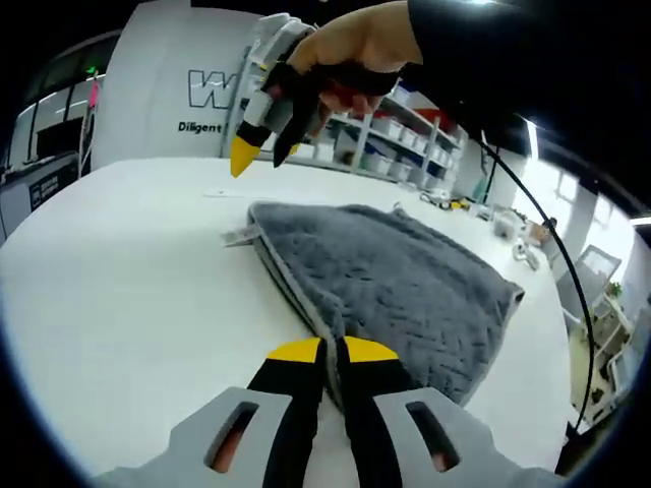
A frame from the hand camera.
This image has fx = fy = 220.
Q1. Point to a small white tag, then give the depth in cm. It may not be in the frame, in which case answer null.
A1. (236, 236), 24 cm

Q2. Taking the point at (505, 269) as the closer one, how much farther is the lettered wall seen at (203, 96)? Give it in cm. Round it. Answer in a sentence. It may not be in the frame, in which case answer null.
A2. Relative to the point at (505, 269), the lettered wall seen at (203, 96) is further back by 145 cm.

